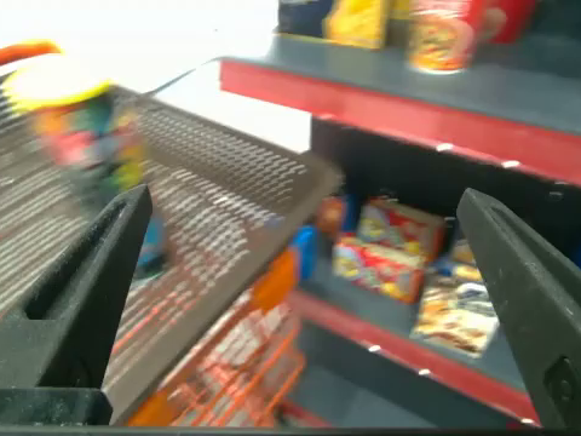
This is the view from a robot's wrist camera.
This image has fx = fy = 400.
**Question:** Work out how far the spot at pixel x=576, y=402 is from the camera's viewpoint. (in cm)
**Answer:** Around 7.7 cm

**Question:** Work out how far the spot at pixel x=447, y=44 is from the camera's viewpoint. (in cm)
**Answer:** Around 43.8 cm

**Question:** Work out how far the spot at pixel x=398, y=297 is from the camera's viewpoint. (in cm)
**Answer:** Around 70.7 cm

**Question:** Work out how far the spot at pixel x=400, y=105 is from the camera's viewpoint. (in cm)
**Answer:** Around 42.0 cm

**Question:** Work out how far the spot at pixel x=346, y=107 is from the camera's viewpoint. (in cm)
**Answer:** Around 44.8 cm

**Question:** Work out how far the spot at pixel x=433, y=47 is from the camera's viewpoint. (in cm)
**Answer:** Around 44.2 cm

